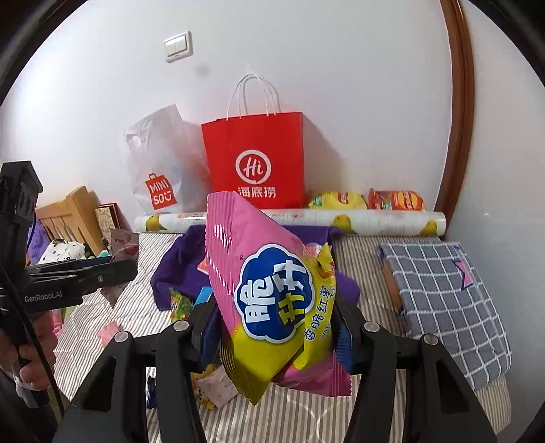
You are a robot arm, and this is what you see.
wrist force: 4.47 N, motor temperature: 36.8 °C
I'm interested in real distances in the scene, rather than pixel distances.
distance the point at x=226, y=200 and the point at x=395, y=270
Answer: approx 331 mm
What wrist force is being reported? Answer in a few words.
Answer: 4.47 N
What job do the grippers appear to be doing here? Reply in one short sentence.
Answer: They seem to be picking up crumpled wrappers to tidy up.
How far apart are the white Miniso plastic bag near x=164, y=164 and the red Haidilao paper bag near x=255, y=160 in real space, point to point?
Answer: Estimated: 229 mm.
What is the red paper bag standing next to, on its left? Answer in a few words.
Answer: a white plastic bag
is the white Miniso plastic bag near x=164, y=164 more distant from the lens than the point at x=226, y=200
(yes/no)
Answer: Yes
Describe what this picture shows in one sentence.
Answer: A black gripper holds a crumpled pink, yellow and blue package above a striped cloth, with a red paper bag and a white plastic bag by the wall behind.
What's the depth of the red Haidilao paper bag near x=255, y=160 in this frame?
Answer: 450 mm or so.
